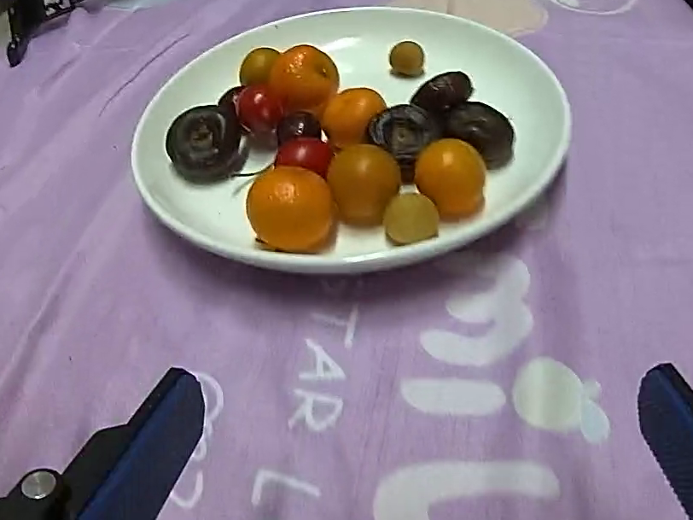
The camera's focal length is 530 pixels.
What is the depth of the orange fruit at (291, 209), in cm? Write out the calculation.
Real span ~ 4.1 cm
Edges: (246, 209), (334, 209)
Span in pixels = 334 - 246 = 88 px
Depth = focal length * real span / span in pixels = 530 * 4.1 / 88 = 24.7 cm
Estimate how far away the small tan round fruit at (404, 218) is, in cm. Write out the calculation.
Real span ~ 2.5 cm
Edges: (384, 223), (437, 212)
Span in pixels = sqrt((437 - 384)**2 + (223 - 212)**2) = 54 px
Depth = focal length * real span / span in pixels = 530 * 2.5 / 54 = 24.5 cm
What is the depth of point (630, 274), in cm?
24.0
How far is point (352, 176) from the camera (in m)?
0.24
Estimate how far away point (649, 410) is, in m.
0.10
